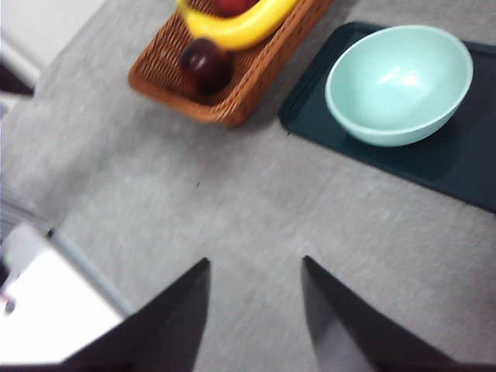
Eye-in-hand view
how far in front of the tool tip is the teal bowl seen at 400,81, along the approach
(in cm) around 27.1 centimetres
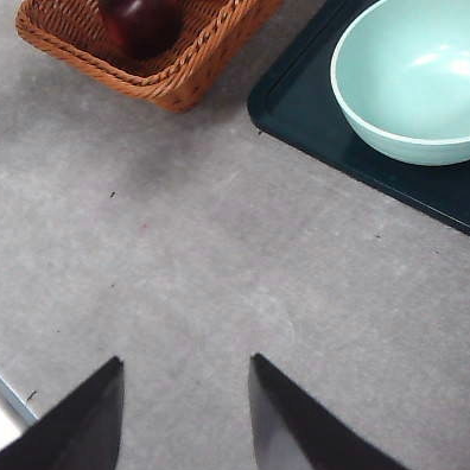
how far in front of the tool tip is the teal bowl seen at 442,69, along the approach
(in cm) around 27.1 centimetres
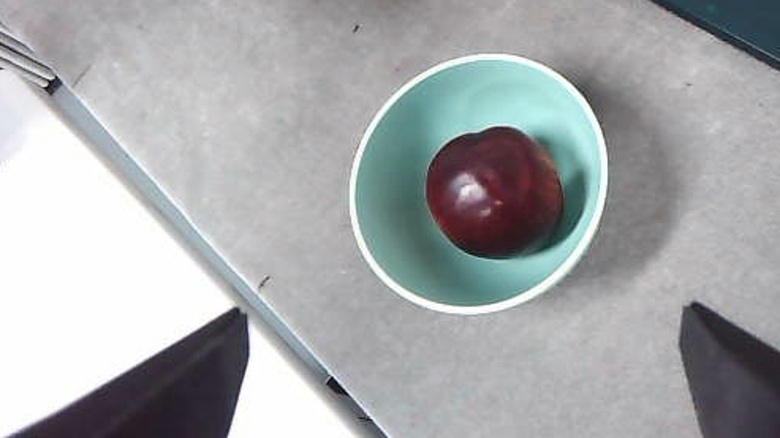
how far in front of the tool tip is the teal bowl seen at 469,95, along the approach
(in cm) around 23.8 centimetres
